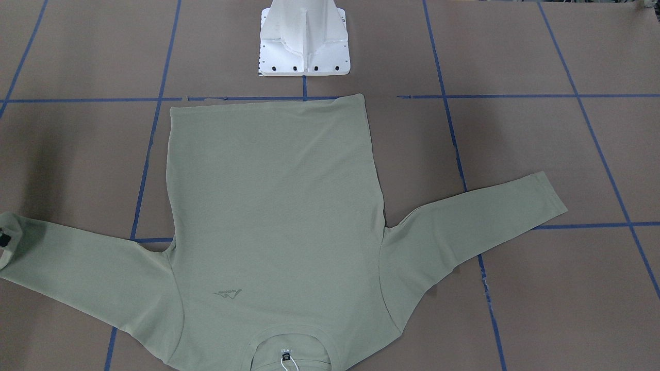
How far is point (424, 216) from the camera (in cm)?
85.8
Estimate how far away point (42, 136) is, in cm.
91.2
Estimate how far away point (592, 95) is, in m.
1.054
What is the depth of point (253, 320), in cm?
74.9
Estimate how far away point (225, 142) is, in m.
0.924
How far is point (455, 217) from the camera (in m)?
0.865
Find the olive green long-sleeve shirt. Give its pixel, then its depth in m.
(282, 246), 0.814 m
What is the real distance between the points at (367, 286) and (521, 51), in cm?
89.2
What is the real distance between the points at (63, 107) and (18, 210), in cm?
29.9
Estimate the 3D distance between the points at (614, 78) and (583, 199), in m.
0.460
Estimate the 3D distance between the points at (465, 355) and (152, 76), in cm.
106.5
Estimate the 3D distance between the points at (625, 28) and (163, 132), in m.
1.488
